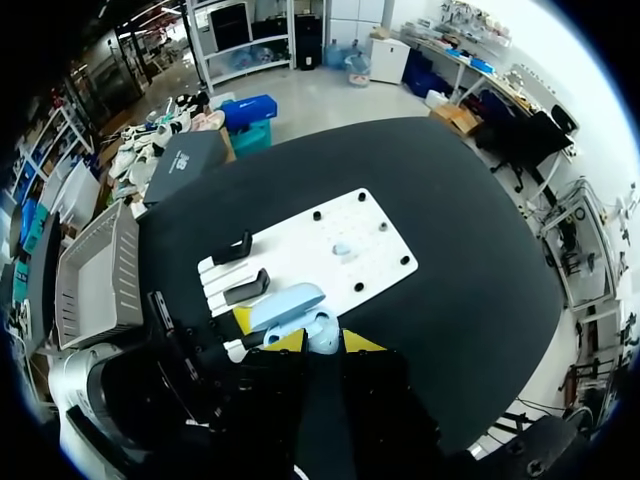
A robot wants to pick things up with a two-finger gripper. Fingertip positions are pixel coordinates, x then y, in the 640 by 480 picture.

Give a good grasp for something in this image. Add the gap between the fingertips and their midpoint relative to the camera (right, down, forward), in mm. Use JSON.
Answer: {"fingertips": [[227, 308], [275, 273]], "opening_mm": 83, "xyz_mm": [-98, 54, 265]}

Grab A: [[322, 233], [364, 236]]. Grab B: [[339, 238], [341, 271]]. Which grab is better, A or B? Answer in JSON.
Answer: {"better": "B", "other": "misses"}

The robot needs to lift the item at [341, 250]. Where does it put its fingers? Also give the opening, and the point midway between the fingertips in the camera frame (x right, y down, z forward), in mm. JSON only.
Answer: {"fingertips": [[326, 250], [355, 258]], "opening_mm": 40, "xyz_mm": [22, 5, 287]}

